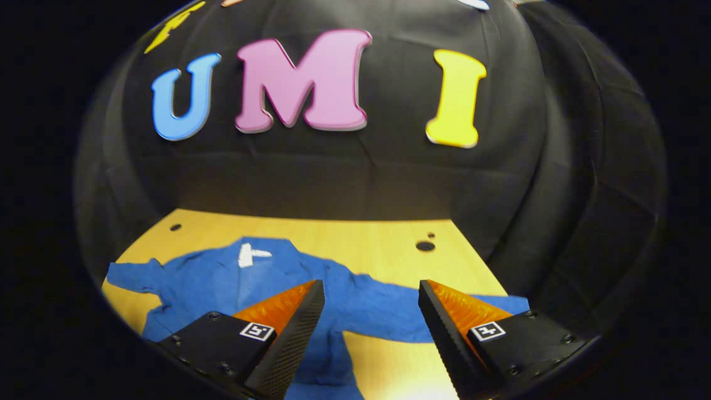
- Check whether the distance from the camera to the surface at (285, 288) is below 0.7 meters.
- Yes.
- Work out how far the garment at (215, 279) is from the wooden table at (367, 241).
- 0.409 meters.
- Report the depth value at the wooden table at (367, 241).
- 0.539 meters.
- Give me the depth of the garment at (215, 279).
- 0.325 meters.
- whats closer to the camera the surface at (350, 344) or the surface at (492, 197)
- The surface at (350, 344).
